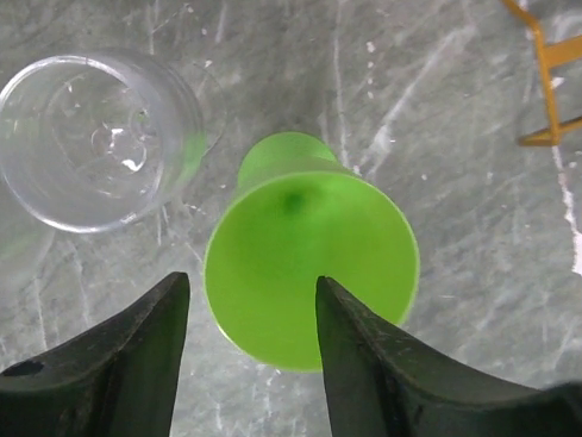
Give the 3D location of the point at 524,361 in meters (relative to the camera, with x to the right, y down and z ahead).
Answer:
(0.189, 0.116, 0.390)

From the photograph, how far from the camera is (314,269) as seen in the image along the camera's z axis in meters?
0.251

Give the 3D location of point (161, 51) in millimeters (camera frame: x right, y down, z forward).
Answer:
(-87, -111, 306)

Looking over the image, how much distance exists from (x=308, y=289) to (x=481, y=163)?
18.0cm

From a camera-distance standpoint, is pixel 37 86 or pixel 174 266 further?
pixel 174 266

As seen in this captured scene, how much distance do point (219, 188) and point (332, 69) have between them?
113 millimetres

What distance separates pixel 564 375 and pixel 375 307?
287 mm

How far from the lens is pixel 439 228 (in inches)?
13.90

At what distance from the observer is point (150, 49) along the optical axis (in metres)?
0.305

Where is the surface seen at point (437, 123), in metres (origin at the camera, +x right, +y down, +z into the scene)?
(0.101, -0.066, 0.331)

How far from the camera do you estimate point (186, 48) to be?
1.006 ft

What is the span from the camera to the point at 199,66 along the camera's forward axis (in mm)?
311

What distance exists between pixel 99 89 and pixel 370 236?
0.130 metres

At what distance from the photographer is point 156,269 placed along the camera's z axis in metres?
0.349

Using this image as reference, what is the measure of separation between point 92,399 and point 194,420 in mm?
358

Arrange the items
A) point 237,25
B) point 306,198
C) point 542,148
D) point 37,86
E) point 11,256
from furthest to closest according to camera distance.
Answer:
point 542,148 → point 237,25 → point 306,198 → point 11,256 → point 37,86

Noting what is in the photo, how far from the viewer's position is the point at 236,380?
381 millimetres

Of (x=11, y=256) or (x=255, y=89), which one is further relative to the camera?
(x=255, y=89)

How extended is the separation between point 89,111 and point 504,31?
0.275 metres

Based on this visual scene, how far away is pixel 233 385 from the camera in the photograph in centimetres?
38.2

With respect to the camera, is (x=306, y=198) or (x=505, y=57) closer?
(x=306, y=198)

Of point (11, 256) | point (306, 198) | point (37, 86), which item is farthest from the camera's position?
point (306, 198)

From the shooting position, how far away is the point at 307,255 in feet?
0.855
